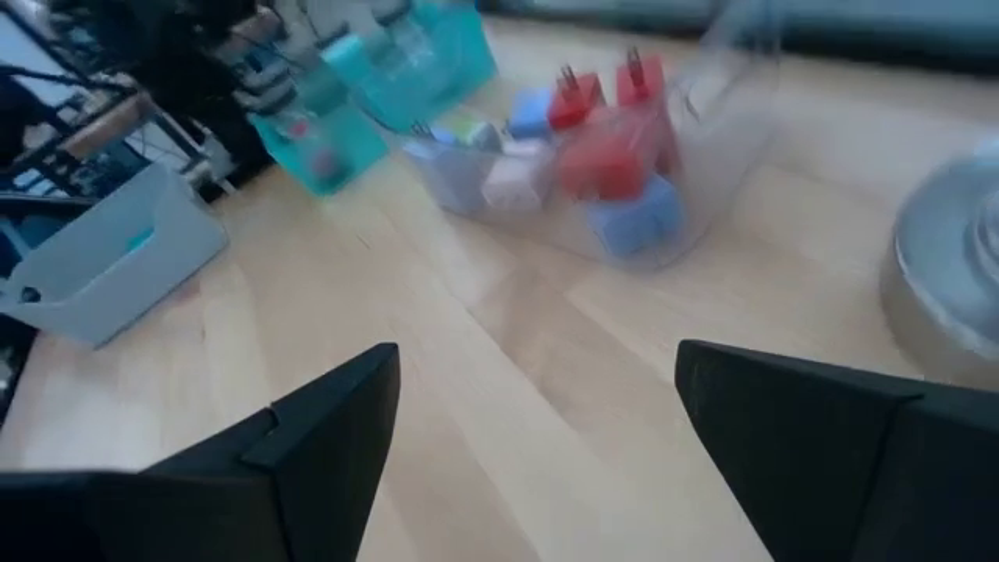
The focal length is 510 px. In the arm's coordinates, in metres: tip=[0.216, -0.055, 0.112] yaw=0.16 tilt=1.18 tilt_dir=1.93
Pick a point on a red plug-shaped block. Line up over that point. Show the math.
Red plug-shaped block: at (578, 99)
Where the gripper would land: (673, 542)
Error right in the image ≈ 0.011 m (measured parallel to the ground, though from here the point appears left of the landing spot)
Error up in the image ≈ 0.243 m
Image right, in the arm's axes = (cos(yaw), sin(yaw)) = (cos(0.16), sin(0.16)) = (0.987, 0.159)
Image up, in the arm's axes = (-sin(yaw), cos(yaw)) = (-0.159, 0.987)
Move = error right · image right + error up · image up = 0.011 · (0.987, 0.159) + 0.243 · (-0.159, 0.987) = (-0.028, 0.242) m
Goal = tip + move = (0.216, -0.055) + (-0.028, 0.242) = (0.188, 0.187) m
Distance to move = √((-0.028)² + 0.242²) = 0.244 m
Already lined up (within 0.02 m)? 0.244 ≥ 0.02, so no
